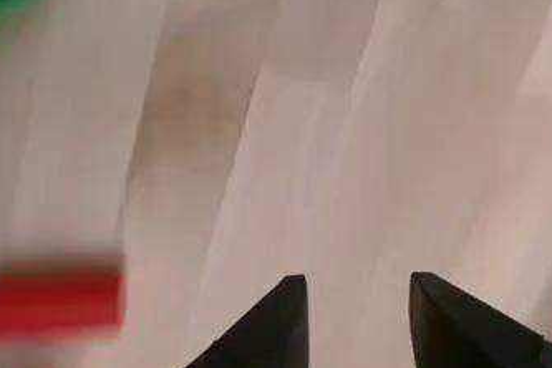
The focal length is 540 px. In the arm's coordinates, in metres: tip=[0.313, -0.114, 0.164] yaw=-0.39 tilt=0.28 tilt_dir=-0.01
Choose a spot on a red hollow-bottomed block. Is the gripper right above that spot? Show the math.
Red hollow-bottomed block: pixel (50, 307)
Where the gripper would land: (227, 165)
Offset right in the image ≈ -0.085 m
Offset up in the image ≈ -0.057 m
Image right, in the arm's axes = (cos(yaw), sin(yaw)) = (cos(-0.39), sin(-0.39)) = (0.925, -0.380)
Image up, in the arm's axes = (-sin(yaw), cos(yaw)) = (0.380, 0.925)
Move = offset right × image right + offset up × image up = -0.085 × (0.925, -0.380) + (-0.057) × (0.380, 0.925) = (-0.100, -0.020) m
Goal = tip + move = (0.313, -0.114) + (-0.100, -0.020) = (0.213, -0.134) m
Distance to move = √((-0.100)² + (-0.020)²) = 0.102 m
Lined up (within 0.02 m)? 0.102 ≥ 0.02, so no
